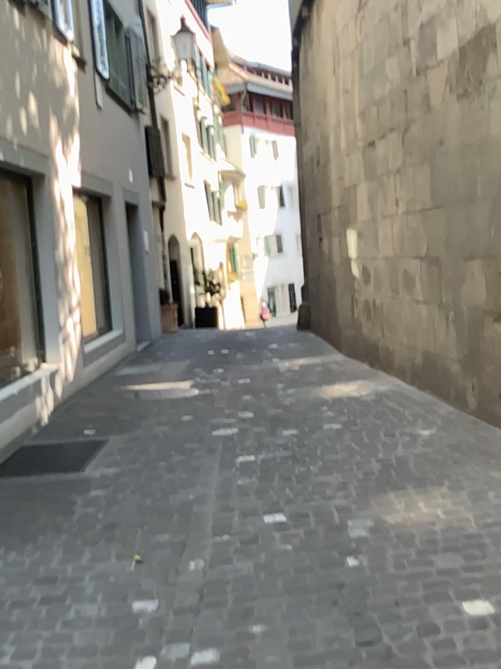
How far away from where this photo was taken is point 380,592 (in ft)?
11.1

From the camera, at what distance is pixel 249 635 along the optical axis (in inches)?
123

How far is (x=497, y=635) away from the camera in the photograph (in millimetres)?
2950

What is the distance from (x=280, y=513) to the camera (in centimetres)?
444

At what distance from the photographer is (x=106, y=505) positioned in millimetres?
4817

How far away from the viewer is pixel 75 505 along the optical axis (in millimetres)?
4855

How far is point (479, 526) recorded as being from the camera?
3.95 m

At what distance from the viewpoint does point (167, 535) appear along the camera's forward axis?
14.0 ft
